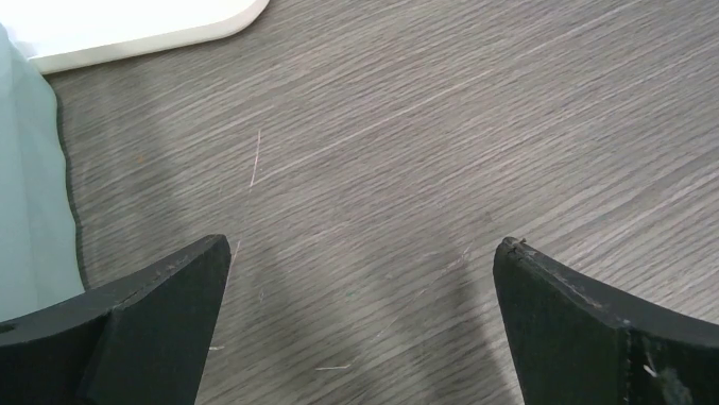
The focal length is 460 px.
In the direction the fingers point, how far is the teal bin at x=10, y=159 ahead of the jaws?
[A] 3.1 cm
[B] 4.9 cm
B

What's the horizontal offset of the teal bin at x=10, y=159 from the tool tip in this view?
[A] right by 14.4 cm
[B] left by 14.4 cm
B

